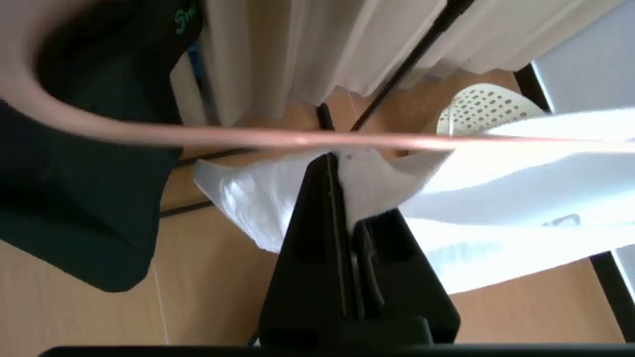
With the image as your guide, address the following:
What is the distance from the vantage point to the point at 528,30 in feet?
3.586

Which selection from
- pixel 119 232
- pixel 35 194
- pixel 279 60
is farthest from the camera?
pixel 279 60

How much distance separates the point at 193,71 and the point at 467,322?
1232 millimetres

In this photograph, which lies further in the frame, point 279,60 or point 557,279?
point 557,279

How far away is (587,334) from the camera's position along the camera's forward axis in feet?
3.975

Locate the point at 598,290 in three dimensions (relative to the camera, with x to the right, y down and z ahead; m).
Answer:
(1.115, 0.441, 1.265)

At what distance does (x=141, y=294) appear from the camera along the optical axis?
1.016 meters

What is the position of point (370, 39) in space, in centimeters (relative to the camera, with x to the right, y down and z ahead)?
(15.8, -40.5, 93.4)

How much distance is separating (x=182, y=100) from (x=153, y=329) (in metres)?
0.704

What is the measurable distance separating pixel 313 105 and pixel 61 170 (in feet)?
3.588

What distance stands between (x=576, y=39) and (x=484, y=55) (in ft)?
1.058

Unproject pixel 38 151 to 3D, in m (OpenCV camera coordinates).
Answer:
(-0.181, -0.018, 0.207)

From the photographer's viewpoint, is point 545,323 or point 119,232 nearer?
point 119,232

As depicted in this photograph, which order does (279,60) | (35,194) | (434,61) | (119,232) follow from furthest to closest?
(434,61) → (279,60) → (119,232) → (35,194)

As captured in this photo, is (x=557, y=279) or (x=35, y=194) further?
(x=557, y=279)

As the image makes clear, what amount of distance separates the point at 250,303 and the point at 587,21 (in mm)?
1482

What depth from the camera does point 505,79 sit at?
1.439m

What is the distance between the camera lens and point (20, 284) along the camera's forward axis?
0.971m

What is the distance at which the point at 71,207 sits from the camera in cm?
26.5

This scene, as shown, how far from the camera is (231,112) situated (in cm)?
109.2

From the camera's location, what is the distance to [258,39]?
2.671 feet

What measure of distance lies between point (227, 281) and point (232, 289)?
3.1 cm

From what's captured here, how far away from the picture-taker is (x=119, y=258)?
0.361 meters
